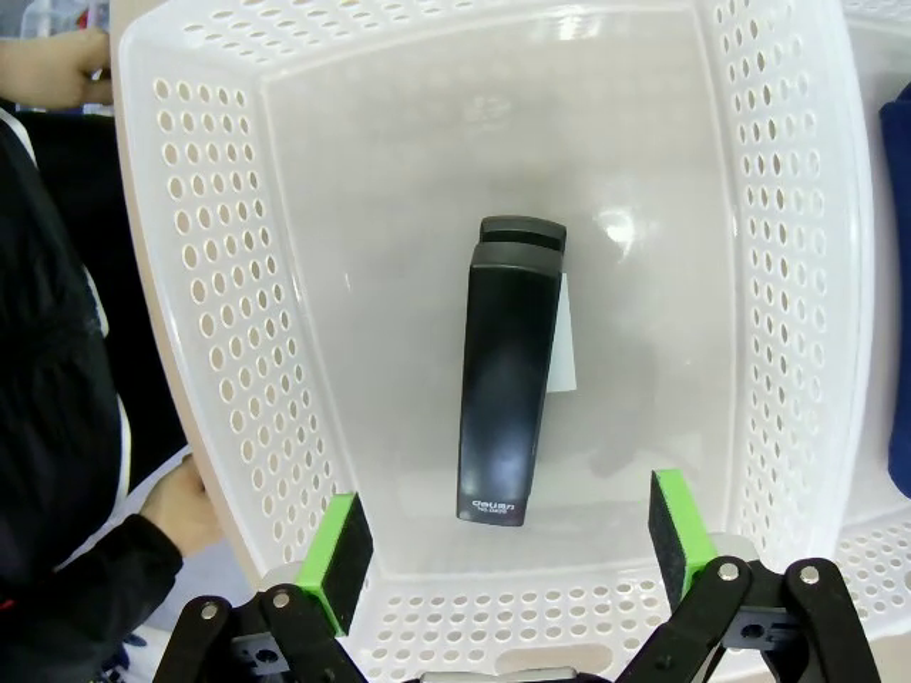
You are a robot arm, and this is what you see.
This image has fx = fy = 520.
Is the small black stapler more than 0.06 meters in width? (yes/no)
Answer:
no
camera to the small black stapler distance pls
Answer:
0.167 meters
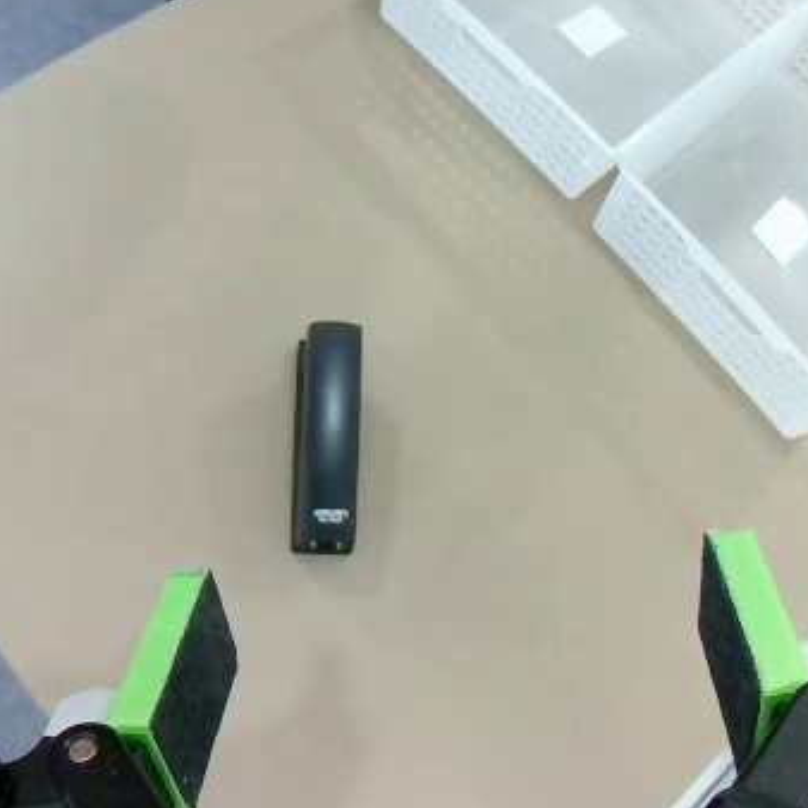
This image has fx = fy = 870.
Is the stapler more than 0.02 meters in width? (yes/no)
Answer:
yes
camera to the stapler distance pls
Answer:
0.421 meters
